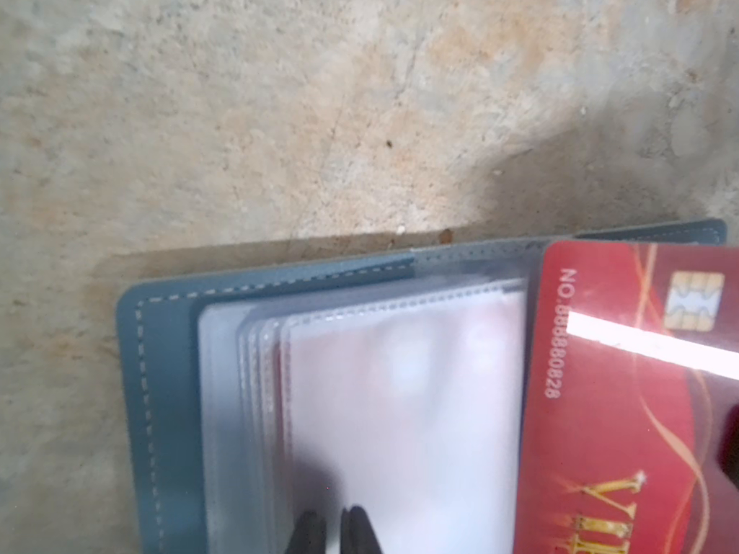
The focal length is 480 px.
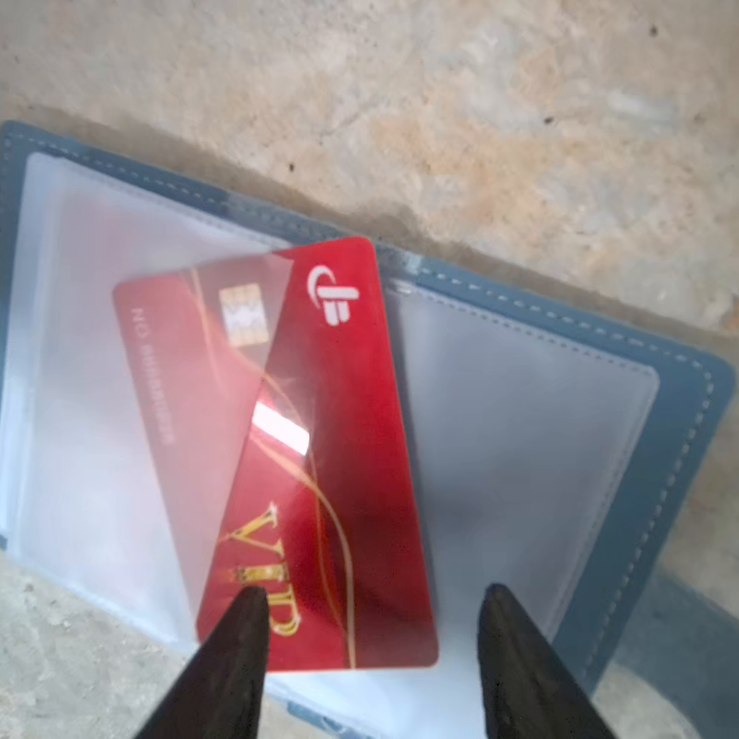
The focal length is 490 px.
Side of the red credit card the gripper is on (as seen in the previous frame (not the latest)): left
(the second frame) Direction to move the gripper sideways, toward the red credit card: left.
